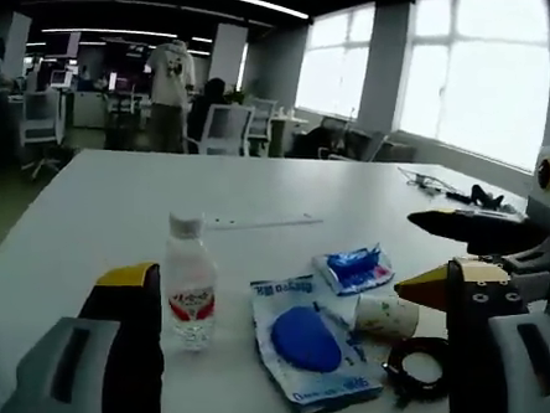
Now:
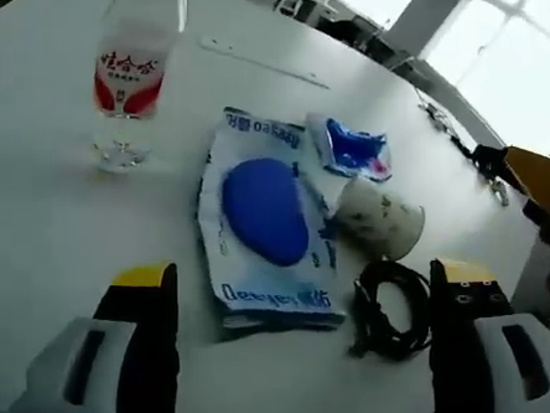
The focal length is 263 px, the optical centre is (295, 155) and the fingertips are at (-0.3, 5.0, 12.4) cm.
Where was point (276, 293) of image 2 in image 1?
[329, 388]
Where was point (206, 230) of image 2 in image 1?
[271, 368]
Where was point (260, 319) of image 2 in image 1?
[323, 404]
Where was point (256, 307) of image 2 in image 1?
[318, 398]
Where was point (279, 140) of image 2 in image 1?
[297, 291]
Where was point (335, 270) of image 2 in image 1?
[366, 362]
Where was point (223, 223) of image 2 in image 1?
[280, 360]
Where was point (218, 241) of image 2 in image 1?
[281, 372]
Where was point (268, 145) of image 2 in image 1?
[291, 298]
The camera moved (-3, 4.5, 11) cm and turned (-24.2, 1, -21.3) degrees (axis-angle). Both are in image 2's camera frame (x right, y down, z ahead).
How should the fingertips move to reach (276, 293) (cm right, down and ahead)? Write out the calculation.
Same point in image 1: (329, 388)
Lens distortion: too large to triangulate
Depth ≈ 16.8 cm
Right of the camera ≈ -1.3 cm
Down from the camera ≈ 9.8 cm
Offset = (right, down, depth) − fingertips = (-1.3, 9.8, 16.8) − (-0.3, 5.0, 12.4) = (-1.0, 4.8, 4.4) cm
Would the fingertips close on that exact spot? no
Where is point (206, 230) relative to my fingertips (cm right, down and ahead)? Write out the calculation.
Same point in image 1: (271, 368)
Lens distortion: too large to triangulate
Depth ≈ 17.3 cm
Right of the camera ≈ -6.3 cm
Down from the camera ≈ 5.3 cm
Offset = (right, down, depth) − fingertips = (-6.3, 5.3, 17.3) − (-0.3, 5.0, 12.4) = (-6.0, 0.3, 4.9) cm
Would the fingertips close on that exact spot? no
